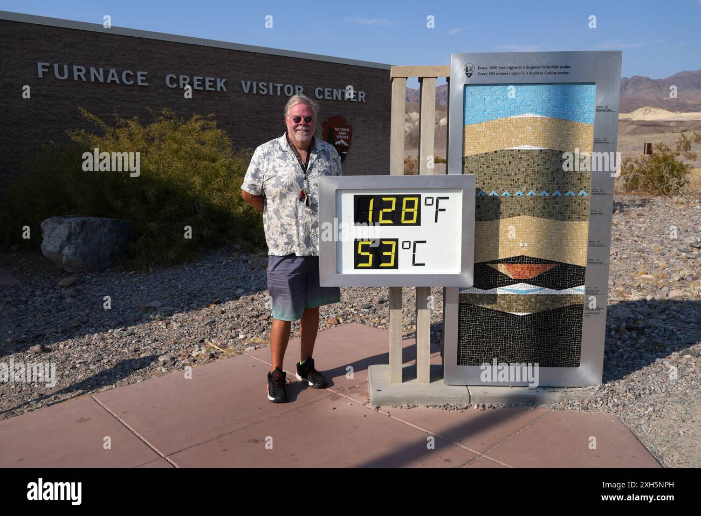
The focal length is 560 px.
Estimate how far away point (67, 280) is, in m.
7.852
